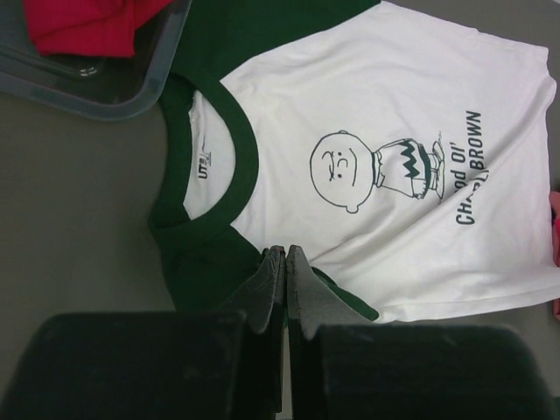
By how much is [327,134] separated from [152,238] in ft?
0.756

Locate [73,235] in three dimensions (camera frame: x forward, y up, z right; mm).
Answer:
(298, -22, -186)

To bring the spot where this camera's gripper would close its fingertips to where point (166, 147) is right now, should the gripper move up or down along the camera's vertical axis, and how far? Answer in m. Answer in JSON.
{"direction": "up", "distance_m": 0.082}

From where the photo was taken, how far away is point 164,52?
10.37 inches

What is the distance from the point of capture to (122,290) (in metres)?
0.307

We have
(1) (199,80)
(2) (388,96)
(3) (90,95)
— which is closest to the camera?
(3) (90,95)

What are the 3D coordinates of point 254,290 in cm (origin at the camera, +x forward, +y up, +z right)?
(9.5, -2.2, -0.8)

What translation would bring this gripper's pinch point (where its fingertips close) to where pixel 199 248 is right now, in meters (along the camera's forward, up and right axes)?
(0.181, -0.018, -0.083)

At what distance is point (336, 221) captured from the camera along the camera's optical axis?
39.9 centimetres

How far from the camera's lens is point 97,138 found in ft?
1.036

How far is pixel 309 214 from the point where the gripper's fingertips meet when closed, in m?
0.240

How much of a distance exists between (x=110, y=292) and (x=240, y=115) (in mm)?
217

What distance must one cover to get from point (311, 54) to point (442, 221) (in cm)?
27.8

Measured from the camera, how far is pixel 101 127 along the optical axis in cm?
31.8

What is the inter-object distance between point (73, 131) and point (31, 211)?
7.9 centimetres

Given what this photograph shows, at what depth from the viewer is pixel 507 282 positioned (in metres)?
0.494

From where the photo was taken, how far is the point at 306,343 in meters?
0.046

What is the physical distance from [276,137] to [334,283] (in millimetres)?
175

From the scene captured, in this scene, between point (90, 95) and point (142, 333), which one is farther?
point (90, 95)

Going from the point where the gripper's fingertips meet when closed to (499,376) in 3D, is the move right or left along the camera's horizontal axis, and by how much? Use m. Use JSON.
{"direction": "right", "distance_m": 0.018}

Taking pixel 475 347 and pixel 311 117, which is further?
pixel 311 117

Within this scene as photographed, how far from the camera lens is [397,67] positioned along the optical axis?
469 millimetres

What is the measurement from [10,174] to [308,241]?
11.14 inches

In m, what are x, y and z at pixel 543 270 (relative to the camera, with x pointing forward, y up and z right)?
(0.526, -0.094, 0.404)

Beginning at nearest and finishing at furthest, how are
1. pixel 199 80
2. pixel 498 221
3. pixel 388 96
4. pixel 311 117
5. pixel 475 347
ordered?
pixel 475 347, pixel 199 80, pixel 311 117, pixel 388 96, pixel 498 221

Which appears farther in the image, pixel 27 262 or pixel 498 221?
pixel 498 221

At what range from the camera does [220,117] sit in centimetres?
36.3
